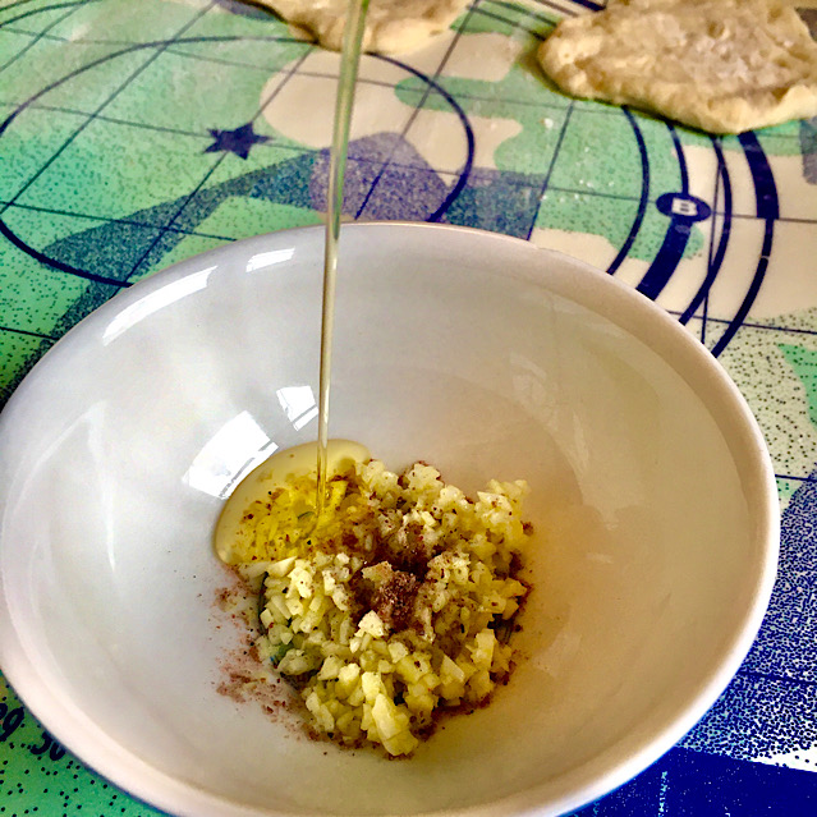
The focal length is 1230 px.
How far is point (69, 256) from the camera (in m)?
0.301
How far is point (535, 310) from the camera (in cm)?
24.6
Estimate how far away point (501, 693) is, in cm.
21.9
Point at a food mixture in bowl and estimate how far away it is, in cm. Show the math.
Pixel: (380, 593)
Edges: (234, 494), (505, 678)
Apparent span = √((505 − 234)² + (678 − 494)²) = 328 px
Physical span ≈ 6.0 cm
Depth = focal length × physical span ÷ apparent span = 1230 × 6.0 ÷ 328 = 22.5 cm
